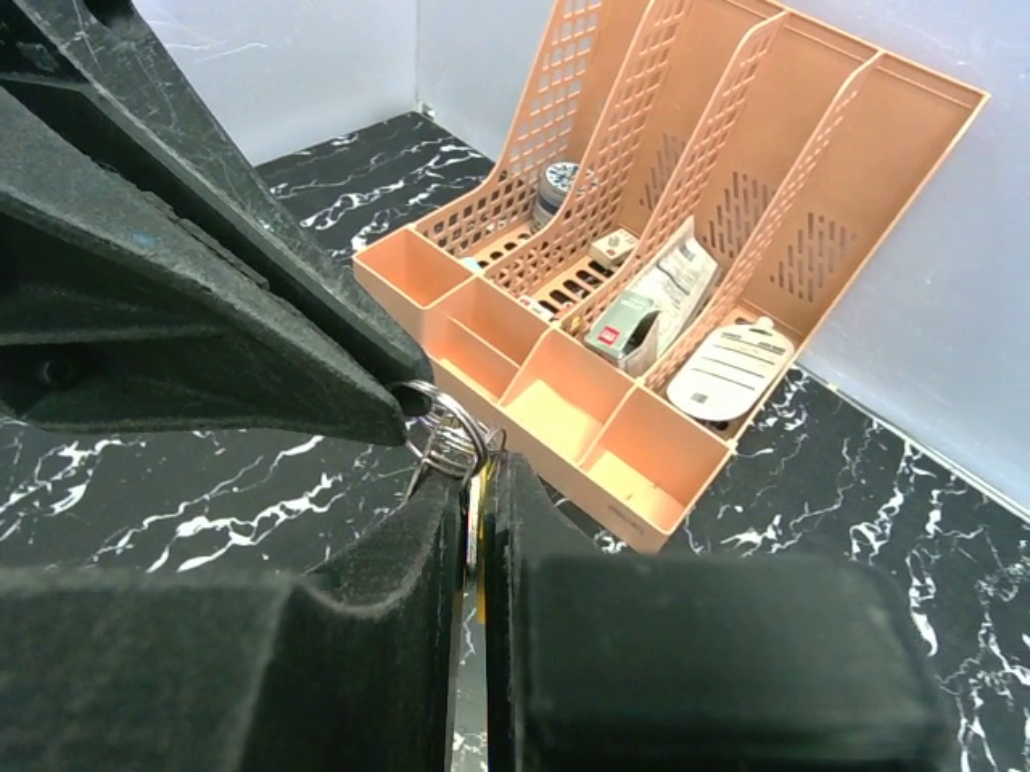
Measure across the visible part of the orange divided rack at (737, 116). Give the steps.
Physical span ≈ 36.0 cm
Opposite edges: (519, 109), (816, 326)
Span in the image = √((816 − 519)² + (326 − 109)²) = 368 px
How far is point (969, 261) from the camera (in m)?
0.524
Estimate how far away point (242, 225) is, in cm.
10.5
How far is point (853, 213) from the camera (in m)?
0.548
